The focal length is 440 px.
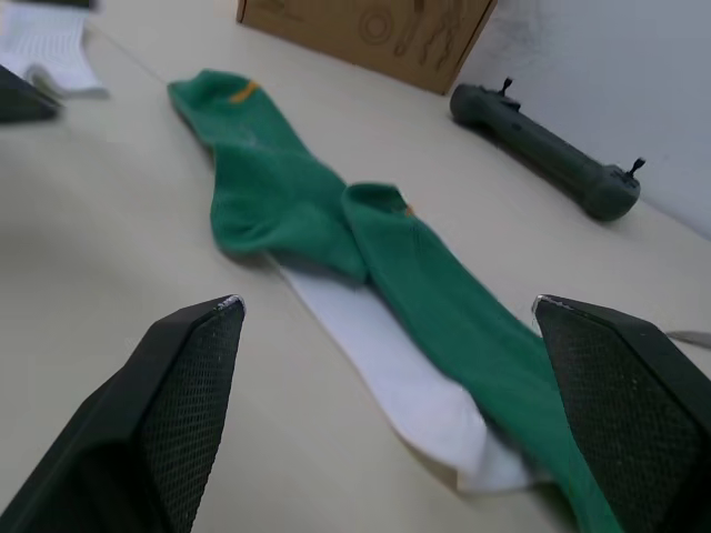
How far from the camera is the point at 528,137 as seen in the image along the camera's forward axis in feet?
1.659

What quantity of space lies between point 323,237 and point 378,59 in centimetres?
51.1

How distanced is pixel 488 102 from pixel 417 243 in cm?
35.7

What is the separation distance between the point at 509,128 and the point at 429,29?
22.1cm

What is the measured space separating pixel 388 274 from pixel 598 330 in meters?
0.162

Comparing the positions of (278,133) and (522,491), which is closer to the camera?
(522,491)

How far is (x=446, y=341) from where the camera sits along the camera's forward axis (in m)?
0.216

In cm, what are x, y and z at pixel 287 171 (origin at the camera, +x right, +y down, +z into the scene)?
(-4.0, -5.4, 25.3)

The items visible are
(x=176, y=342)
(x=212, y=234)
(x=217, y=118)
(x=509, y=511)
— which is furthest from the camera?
(x=217, y=118)

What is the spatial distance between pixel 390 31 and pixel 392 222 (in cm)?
47.9

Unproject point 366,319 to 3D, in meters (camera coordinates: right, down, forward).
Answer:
(0.005, 0.028, 0.219)

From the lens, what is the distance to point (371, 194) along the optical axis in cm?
28.1

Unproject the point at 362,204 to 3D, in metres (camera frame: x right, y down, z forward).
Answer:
(0.004, -0.036, 0.268)

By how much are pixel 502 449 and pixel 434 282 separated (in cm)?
10.0

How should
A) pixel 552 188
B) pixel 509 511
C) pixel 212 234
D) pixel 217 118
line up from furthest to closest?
pixel 552 188, pixel 217 118, pixel 212 234, pixel 509 511

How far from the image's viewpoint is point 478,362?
0.697 ft

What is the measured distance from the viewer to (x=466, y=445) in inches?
6.51

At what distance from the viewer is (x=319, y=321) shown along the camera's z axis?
8.18 inches

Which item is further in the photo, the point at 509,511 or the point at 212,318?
the point at 509,511

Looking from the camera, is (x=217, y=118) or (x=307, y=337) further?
(x=217, y=118)

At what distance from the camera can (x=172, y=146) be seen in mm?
281

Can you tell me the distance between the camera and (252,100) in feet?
1.123

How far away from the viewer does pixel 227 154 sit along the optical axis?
24.6cm
